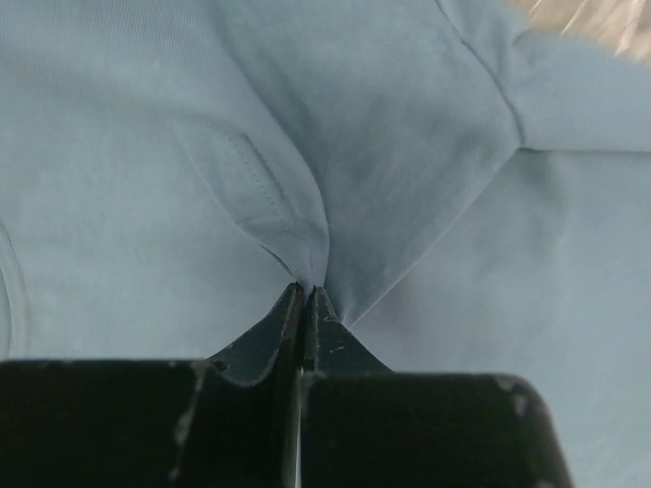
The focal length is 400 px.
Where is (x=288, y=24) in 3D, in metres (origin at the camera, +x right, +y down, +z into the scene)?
(-0.013, -0.082, 0.147)

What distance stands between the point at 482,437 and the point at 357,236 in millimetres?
149

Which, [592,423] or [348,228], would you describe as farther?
[592,423]

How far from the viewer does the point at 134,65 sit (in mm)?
136

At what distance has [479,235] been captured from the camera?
0.645 ft

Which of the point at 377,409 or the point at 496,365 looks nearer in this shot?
the point at 377,409

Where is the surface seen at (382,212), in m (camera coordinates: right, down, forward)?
(0.026, -0.015, 0.178)

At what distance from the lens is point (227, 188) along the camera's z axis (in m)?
0.160

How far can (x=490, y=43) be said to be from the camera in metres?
0.161

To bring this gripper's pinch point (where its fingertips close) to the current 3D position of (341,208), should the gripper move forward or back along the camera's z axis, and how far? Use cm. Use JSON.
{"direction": "forward", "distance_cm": 2.5}

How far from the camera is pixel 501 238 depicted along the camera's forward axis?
200 mm

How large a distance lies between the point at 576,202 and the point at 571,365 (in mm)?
110

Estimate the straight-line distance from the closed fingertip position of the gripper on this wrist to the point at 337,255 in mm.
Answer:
34

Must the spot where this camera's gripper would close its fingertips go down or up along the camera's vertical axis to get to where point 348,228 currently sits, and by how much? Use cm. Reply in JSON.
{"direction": "up", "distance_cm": 2.6}

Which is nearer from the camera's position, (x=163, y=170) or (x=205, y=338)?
(x=163, y=170)

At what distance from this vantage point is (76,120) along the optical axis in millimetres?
141

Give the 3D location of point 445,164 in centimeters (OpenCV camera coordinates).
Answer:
(5.3, -3.6, 17.4)

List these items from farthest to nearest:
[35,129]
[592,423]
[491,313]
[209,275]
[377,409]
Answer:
[592,423], [491,313], [209,275], [35,129], [377,409]

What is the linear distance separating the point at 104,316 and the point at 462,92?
0.587ft

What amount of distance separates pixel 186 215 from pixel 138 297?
4.2 centimetres

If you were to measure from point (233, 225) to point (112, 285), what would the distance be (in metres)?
0.056

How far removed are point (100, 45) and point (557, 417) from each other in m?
0.319

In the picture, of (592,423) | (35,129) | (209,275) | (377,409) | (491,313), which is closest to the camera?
(377,409)

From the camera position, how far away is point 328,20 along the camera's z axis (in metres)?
0.149

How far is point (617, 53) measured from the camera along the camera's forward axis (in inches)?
7.09

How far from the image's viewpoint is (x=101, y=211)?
15.2 centimetres

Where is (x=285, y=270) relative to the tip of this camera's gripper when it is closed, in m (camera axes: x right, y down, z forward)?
(-0.011, -0.007, 0.027)
